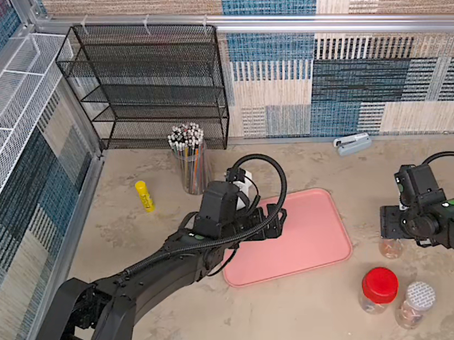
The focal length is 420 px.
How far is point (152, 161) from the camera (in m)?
1.198
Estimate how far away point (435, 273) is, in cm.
96.7
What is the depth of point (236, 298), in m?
0.932
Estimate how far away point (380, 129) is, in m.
1.266
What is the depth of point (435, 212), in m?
0.655
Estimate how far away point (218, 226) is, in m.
0.705
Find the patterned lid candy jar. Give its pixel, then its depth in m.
(421, 296), 0.805 m
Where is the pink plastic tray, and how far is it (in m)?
(314, 224), 1.042 m
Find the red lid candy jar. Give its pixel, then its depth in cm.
(378, 292), 82.5 cm
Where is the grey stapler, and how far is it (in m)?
(353, 145), 1.189 m
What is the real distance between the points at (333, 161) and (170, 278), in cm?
69.8
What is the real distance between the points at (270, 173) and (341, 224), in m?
0.254
